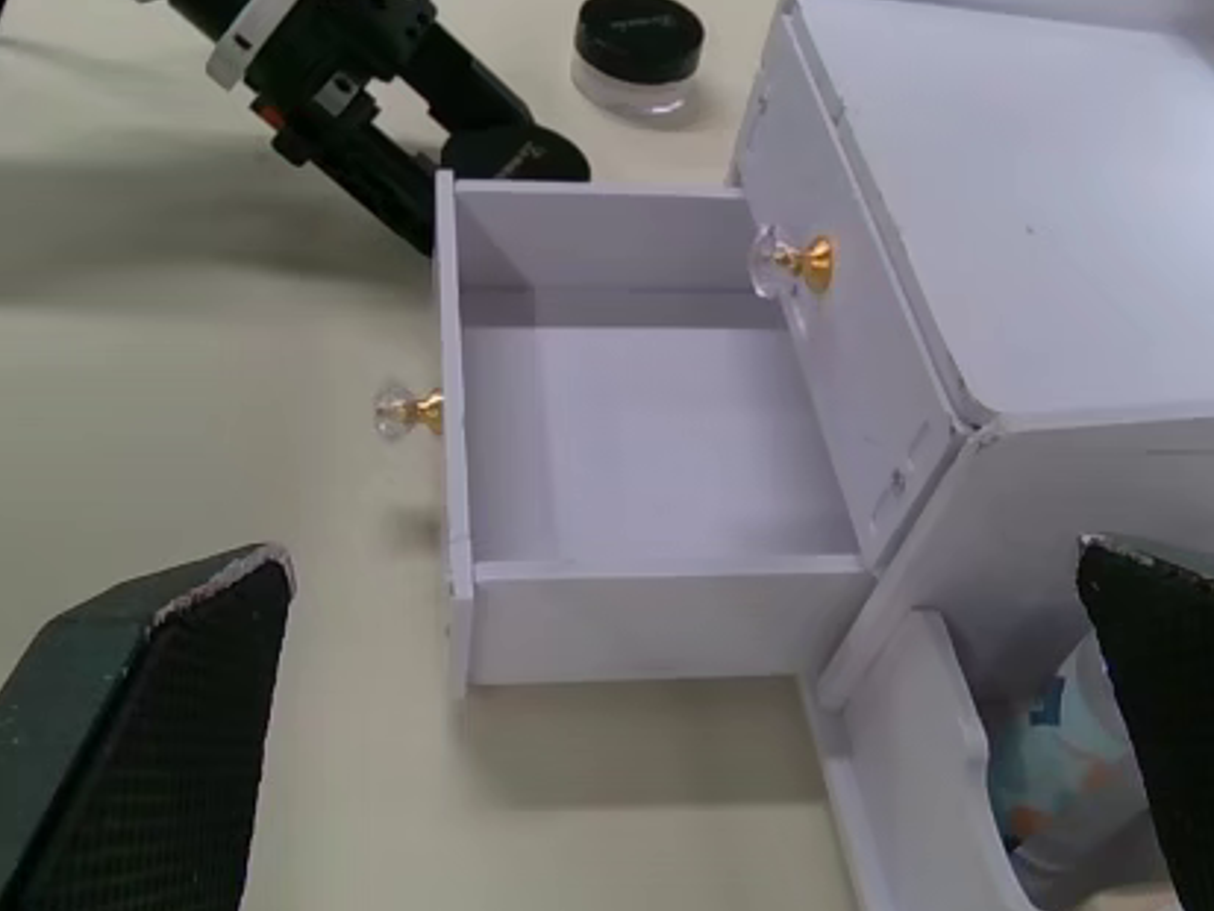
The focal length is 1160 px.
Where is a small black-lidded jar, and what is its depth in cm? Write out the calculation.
Pixel: (636, 39)
Opposite edges: (577, 43), (699, 65)
Size in pixels = sqrt((699 - 577)**2 + (65 - 43)**2) = 124 px
Real size ~ 4.9 cm
Depth = focal length * real size / size in pixels = 1160 * 4.9 / 124 = 45.8 cm
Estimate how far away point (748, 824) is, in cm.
28.4
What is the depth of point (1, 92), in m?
0.412
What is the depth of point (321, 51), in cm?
33.9
